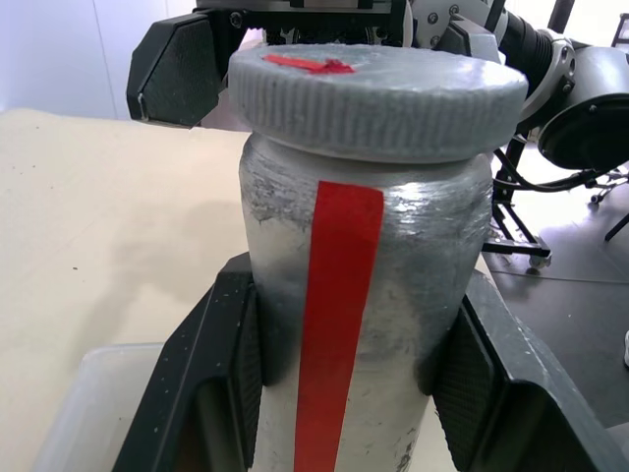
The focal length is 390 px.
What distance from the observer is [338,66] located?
0.059m

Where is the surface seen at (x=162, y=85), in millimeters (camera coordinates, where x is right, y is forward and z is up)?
(-36, 92, 36)

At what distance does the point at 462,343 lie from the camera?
68 mm

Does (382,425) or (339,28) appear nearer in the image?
(382,425)

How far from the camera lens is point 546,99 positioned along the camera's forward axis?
0.862ft

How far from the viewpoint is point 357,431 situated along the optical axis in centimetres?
7.7

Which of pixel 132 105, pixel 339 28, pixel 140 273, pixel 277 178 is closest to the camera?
pixel 277 178

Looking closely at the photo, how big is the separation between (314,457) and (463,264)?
0.052 m

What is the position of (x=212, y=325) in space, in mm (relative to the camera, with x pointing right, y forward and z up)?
(-17, 65, -15)

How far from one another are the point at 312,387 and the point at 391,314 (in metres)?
0.022

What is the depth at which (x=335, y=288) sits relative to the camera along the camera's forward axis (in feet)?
0.198

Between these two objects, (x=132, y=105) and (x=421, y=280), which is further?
(x=132, y=105)

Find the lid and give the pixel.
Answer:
(379, 88)

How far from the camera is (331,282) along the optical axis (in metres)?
0.060

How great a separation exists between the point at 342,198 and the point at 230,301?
2.9cm

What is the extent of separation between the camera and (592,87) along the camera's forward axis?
0.816 feet

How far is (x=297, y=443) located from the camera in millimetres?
80

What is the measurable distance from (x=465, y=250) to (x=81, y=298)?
31.2cm
